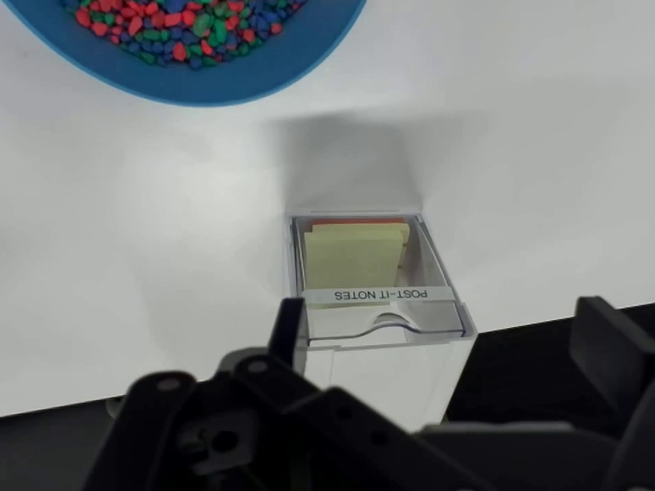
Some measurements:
Let me know the depth of the white box at x=386, y=382. Roughly is fine. The depth is 33 centimeters.
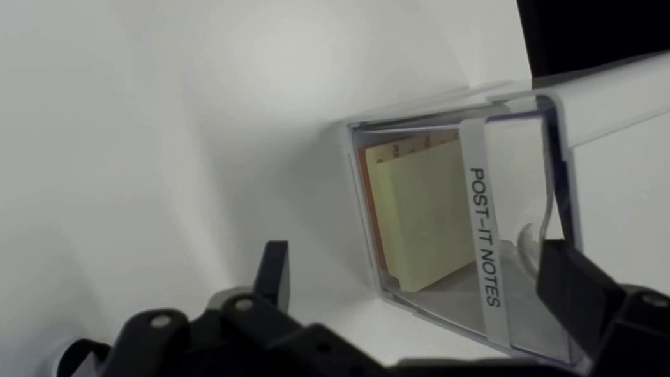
Let me know the depth of the spot at x=515, y=252. Roughly is fine. The depth is 18 centimeters.
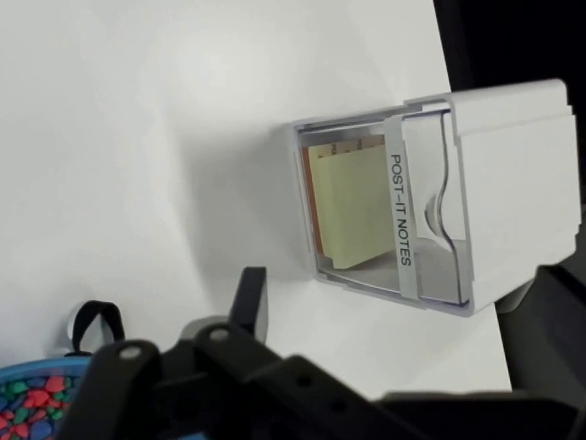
Let me know the depth of the box at x=518, y=190. Roughly is fine. The depth is 27 centimeters.
